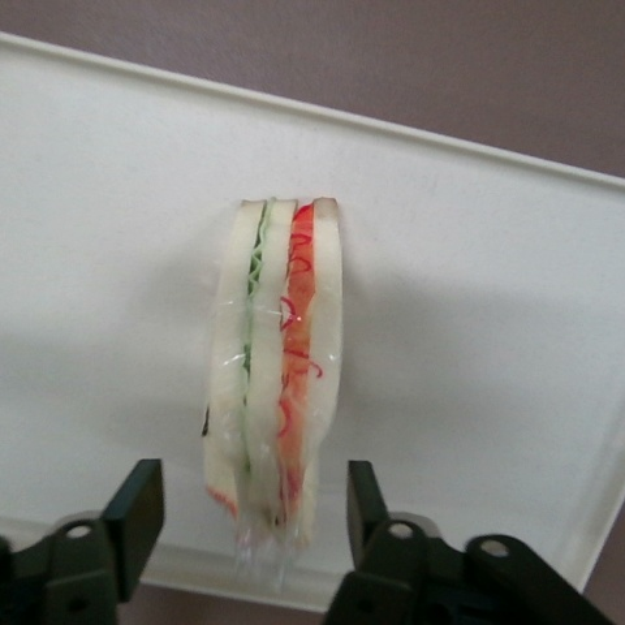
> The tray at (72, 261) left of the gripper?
yep
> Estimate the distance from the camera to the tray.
24.7 cm
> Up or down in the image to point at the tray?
up
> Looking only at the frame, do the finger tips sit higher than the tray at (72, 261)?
nope
